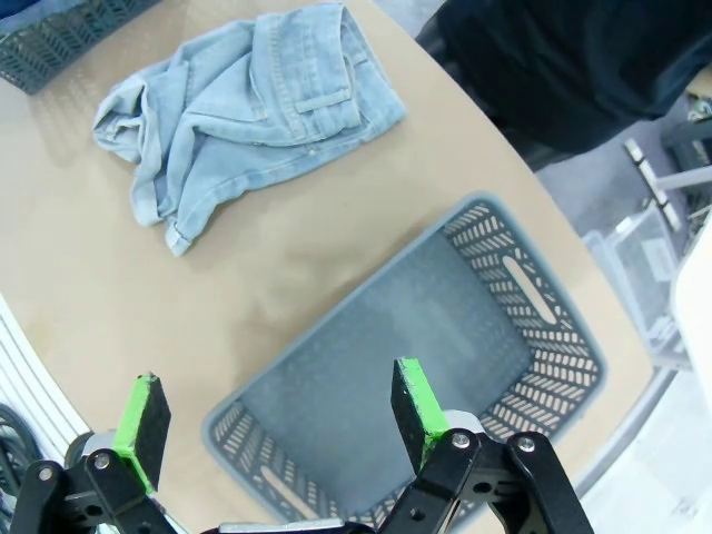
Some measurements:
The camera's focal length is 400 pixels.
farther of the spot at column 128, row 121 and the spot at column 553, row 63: the spot at column 553, row 63
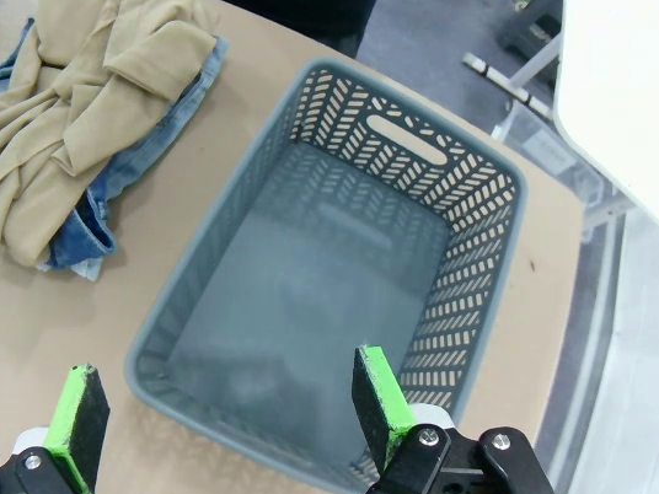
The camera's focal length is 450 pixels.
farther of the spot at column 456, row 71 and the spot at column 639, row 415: the spot at column 456, row 71
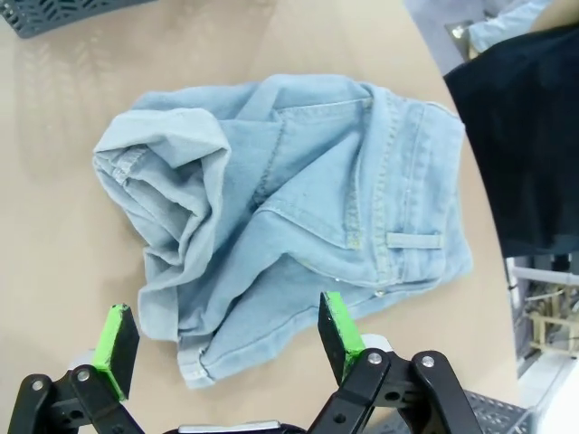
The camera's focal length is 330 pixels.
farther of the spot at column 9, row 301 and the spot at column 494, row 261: the spot at column 494, row 261
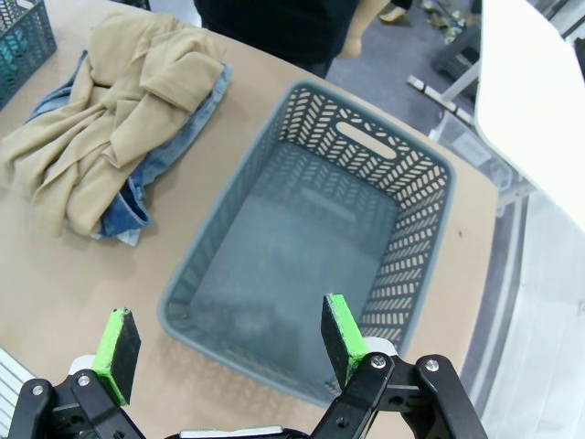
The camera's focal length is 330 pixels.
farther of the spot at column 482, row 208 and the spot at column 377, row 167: the spot at column 482, row 208
